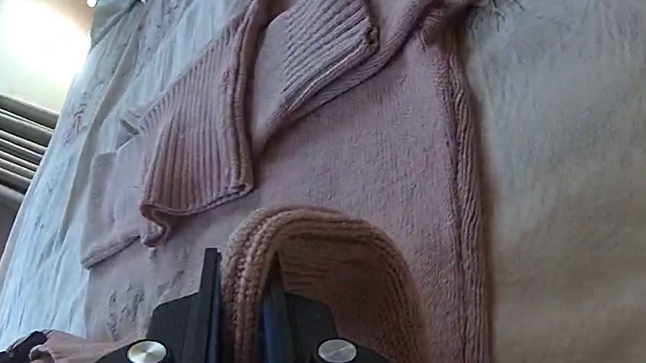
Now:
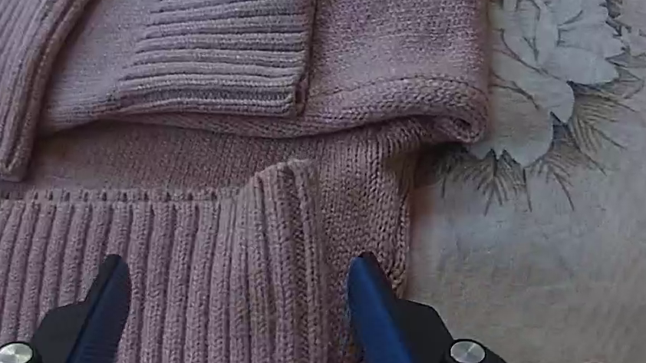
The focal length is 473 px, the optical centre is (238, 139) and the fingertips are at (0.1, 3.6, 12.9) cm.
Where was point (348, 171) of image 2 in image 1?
[414, 59]
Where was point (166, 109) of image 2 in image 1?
[312, 92]
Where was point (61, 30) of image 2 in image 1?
[239, 90]
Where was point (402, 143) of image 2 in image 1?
[433, 26]
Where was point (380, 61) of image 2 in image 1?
out of view
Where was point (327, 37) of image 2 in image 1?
[378, 1]
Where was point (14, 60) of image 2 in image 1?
[219, 122]
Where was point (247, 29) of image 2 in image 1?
[334, 25]
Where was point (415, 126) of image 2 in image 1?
[435, 12]
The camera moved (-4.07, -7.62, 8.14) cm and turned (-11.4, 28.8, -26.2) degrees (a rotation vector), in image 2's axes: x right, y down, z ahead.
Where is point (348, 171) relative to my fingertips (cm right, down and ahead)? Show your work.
In image 1: (414, 59)
Lens distortion: small
Corrected for the turn = (414, 59) rotated by (11.4, -28.8, 26.2) degrees = (216, 0)
Shift in y = 0 - 171 = -171 px
Pixels from centre = 0 - 139 = -139 px
Depth = (focal length * move down - pixels from centre * move ahead) / shift = (473 * (-7.62) - (-139) * 8.14) / (-171) = (-3604.26 - (-1131.46)) / (-171) = -2472.8 / (-171) = 14.5 cm
Right of the camera = (x - centre x) * depth / focal length = (348 - 238) * 14.5 / 473 = 3.4 cm
Down from the camera = (y - centre y) * depth / focal length = (171 - 139) * 14.5 / 473 = 1.0 cm
Offset = (right, down, depth) - fingertips = (3.4, 1.0, 14.5) - (0.1, 3.6, 12.9) = (3.3, -2.6, 1.6) cm
Would the fingertips close on that exact spot? no
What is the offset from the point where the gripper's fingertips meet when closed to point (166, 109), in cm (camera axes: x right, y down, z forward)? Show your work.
In image 1: (312, 92)
Lens distortion: small
Corrected for the turn = (312, 92) rotated by (11.4, -28.8, 26.2) degrees = (111, -25)
Shift in y = -25 - 109 = -134 px
Pixels from centre = -25 - 139 = -164 px
Depth = (focal length * move down - pixels from centre * move ahead) / shift = (473 * (-7.62) - (-164) * 8.14) / (-134) = (-3604.26 - (-1334.96)) / (-134) = -2269.3 / (-134) = 16.9 cm
Right of the camera = (x - centre x) * depth / focal length = (166 - 238) * 16.9 / 473 = -2.6 cm
Down from the camera = (y - centre y) * depth / focal length = (109 - 139) * 16.9 / 473 = -1.1 cm
Offset = (right, down, depth) - fingertips = (-2.6, -1.1, 16.9) - (0.1, 3.6, 12.9) = (-2.7, -4.7, 4.0) cm
Would the fingertips close on that exact spot? no
